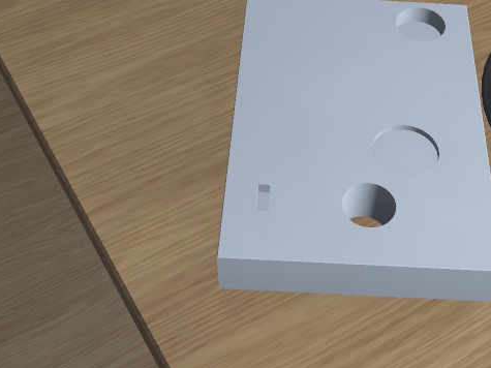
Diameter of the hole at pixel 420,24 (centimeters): 3.0
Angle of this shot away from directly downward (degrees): 37
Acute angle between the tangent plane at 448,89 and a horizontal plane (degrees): 0
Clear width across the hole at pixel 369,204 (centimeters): 2.8
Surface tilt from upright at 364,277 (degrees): 0
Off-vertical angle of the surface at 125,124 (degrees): 90
